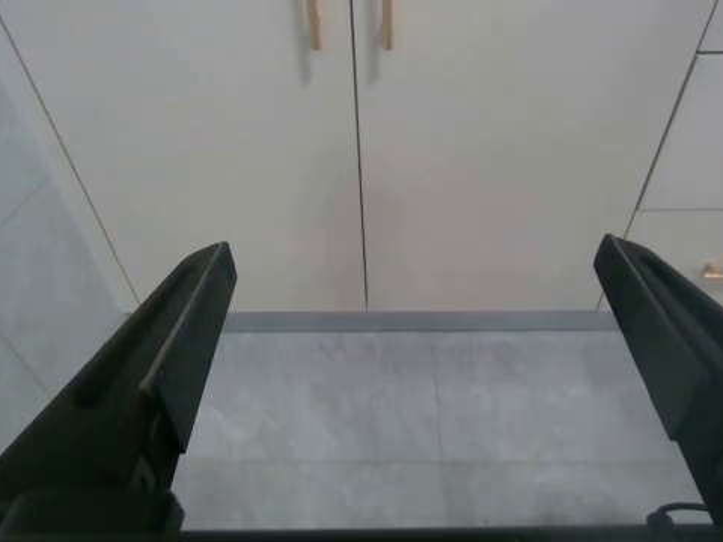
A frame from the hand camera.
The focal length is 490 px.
> Compared with the spot at column 333, row 444, is the spot at column 155, row 76 closer to the camera?
[1] No
[2] Yes
2
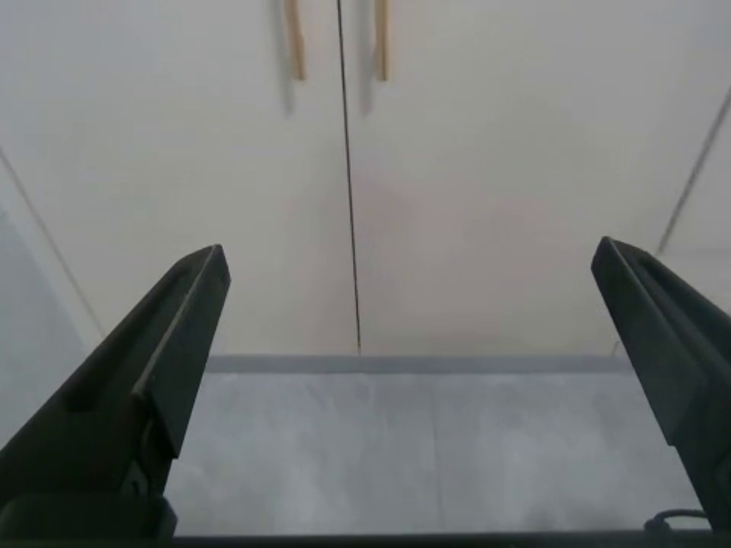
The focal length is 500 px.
> Compared with the spot at column 204, row 105, is the spot at column 98, row 270 closer to the camera?
[1] No
[2] Yes
1
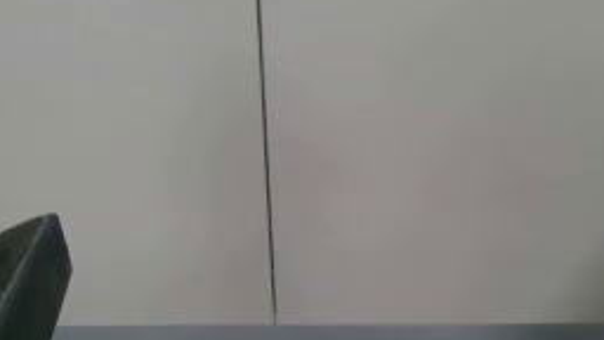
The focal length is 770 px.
> Compared with the spot at column 369, row 227, is the spot at column 357, row 72 closer to the camera?
[1] Yes
[2] No
1
